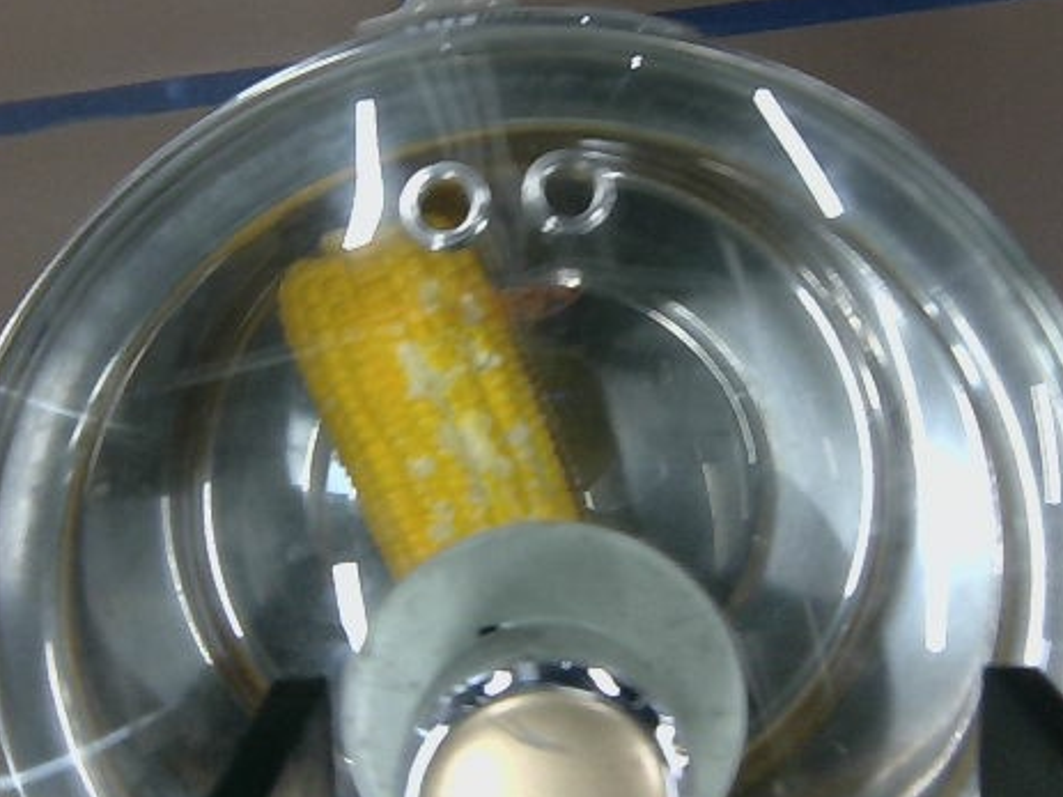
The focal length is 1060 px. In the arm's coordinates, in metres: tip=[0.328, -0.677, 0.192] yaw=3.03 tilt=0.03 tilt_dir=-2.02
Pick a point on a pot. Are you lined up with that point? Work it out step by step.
Pot: at (811, 435)
Spot straight below the gripper: (650, 700)
Error right in the picture ≈ 0.056 m
Error up in the picture ≈ 0.014 m
Picture right, in the arm's axes = (cos(yaw), sin(yaw)) = (cos(3.03), sin(3.03)) = (-0.994, 0.111)
Picture up, in the arm's axes = (-sin(yaw), cos(yaw)) = (-0.111, -0.994)
Move = error right × picture right + error up × picture up = 0.056 × (-0.994, 0.111) + 0.014 × (-0.111, -0.994) = (-0.057, -0.008) m
New position = tip + move = (0.328, -0.677) + (-0.057, -0.008) = (0.271, -0.685) m
Distance to move = √((-0.057)² + (-0.008)²) = 0.058 m
Lined up (within 0.02 m)? 0.058 ≥ 0.02, so no
